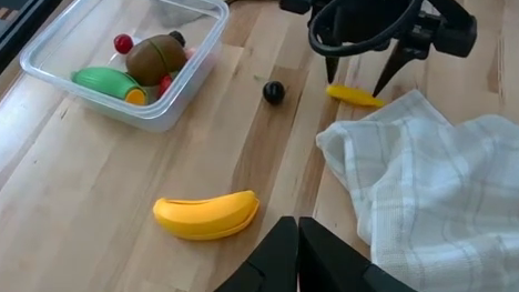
> Between the claim that the red berry seen at (123, 40) is further left than the small round black berry seen at (273, 90) and the claim that the small round black berry seen at (273, 90) is further left than the red berry seen at (123, 40), which is correct, the first claim or the second claim?
(A) the first claim
(B) the second claim
A
> Pick the item nearer the photo's left edge: the small round black berry seen at (273, 90) or the red berry seen at (123, 40)?
(A) the red berry
(B) the small round black berry
A
